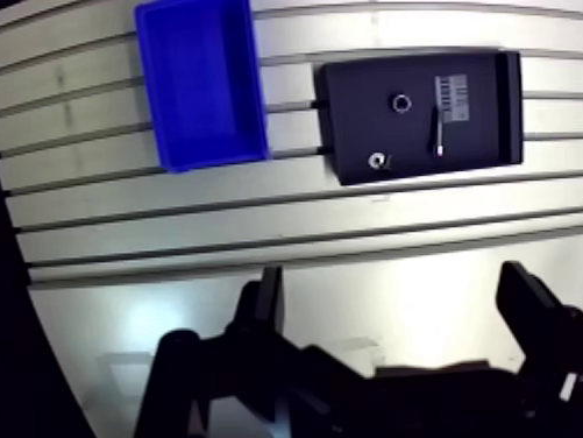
Q: I need the actual distance from the table near (x=288, y=233) to the bin near (x=198, y=83), not the on-screen one.
A: 7.6 inches.
Q: distance the tray near (x=358, y=92) and the bolt near (x=440, y=126)
A: 3.7 inches.
Q: Tell me the distance from the viewpoint to the tray near (x=358, y=92).
A: 17.3 inches.
Q: Estimate the distance from the camera to the table near (x=288, y=233).
A: 19.9 inches.
Q: Taking depth into account, what's the distance between the point at (x=63, y=352) and the point at (x=236, y=127)?
A: 15.7 inches.
Q: Please tell me the depth of the point at (x=557, y=198) as seen from the camera.
A: 19.4 inches.
